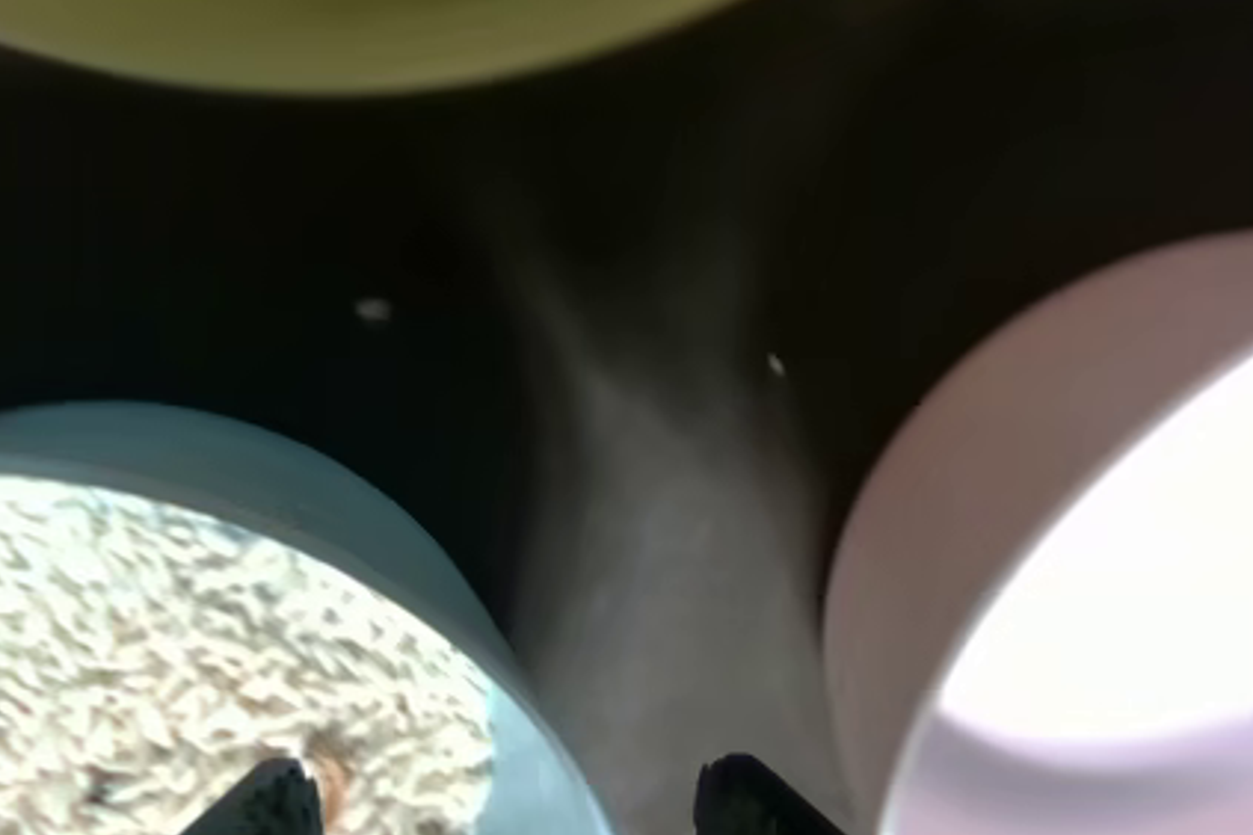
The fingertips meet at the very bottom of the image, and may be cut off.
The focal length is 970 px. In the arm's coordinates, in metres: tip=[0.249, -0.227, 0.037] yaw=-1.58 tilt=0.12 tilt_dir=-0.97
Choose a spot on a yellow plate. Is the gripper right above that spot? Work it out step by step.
Yellow plate: pixel (250, 10)
Going straight down, the gripper lands at: (464, 605)
Gap right in the picture ≈ -0.022 m
Gap up in the picture ≈ 0.073 m
Picture right, in the arm's axes = (cos(yaw), sin(yaw)) = (cos(-1.58), sin(-1.58)) = (-0.009, -1.000)
Picture up, in the arm's axes = (-sin(yaw), cos(yaw)) = (1.000, -0.009)
Move = gap right × picture right + gap up × picture up = -0.022 × (-0.009, -1.000) + 0.073 × (1.000, -0.009) = (0.073, 0.021) m
Target = tip + move = (0.249, -0.227) + (0.073, 0.021) = (0.322, -0.206) m
Distance to move = √(0.073² + 0.021²) = 0.076 m
Lined up (within 0.02 m)? 0.076 ≥ 0.02, so no
